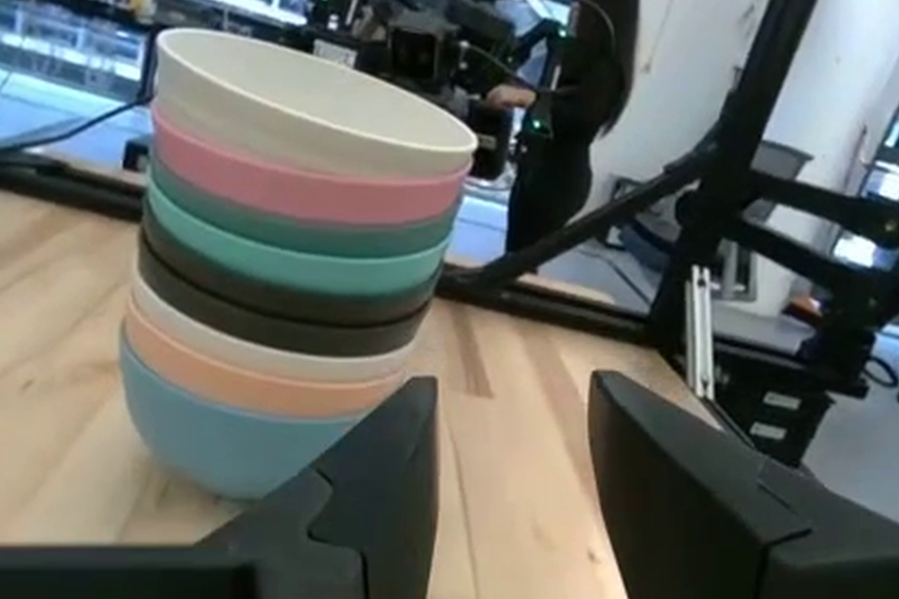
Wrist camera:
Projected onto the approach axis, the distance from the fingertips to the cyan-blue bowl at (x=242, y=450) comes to 18.4 cm.
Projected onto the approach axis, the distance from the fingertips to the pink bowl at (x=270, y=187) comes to 16.9 cm.
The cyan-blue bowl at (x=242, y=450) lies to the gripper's left.
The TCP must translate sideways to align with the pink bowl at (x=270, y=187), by 7.7 cm left.
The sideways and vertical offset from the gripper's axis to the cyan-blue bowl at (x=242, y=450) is 10.5 cm left and 13.0 cm down.
